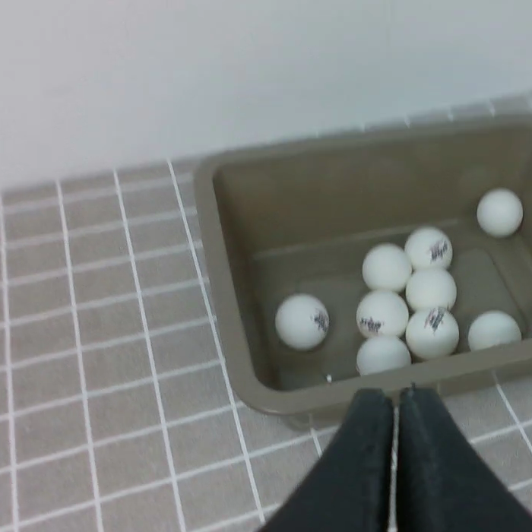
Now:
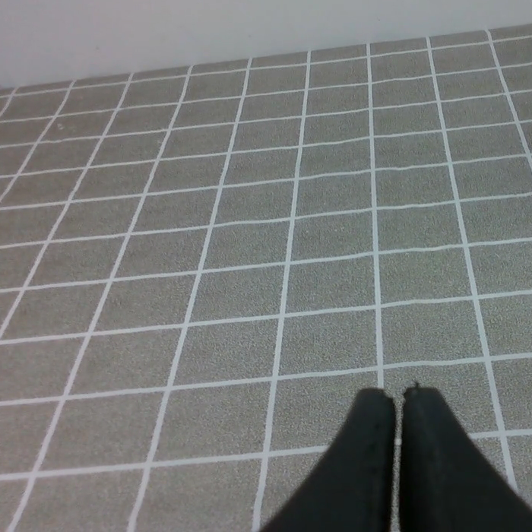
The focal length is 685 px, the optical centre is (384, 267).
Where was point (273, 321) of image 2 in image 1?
out of view
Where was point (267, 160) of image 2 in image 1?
out of view
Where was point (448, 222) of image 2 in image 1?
[149, 402]
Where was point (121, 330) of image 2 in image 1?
out of view
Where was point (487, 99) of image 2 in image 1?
[179, 254]
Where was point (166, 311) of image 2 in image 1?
out of view
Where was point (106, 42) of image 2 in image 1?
out of view
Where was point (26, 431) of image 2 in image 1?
out of view
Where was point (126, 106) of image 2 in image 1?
out of view
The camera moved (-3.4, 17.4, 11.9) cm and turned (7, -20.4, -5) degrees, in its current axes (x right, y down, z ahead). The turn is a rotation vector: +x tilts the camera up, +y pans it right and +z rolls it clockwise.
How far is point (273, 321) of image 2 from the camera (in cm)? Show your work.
Match in image 1: out of view, so can't triangulate
Depth by eye ≈ 33.2 cm
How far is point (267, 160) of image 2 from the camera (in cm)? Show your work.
Match in image 1: out of view, so can't triangulate
Depth by eye ≈ 44.0 cm
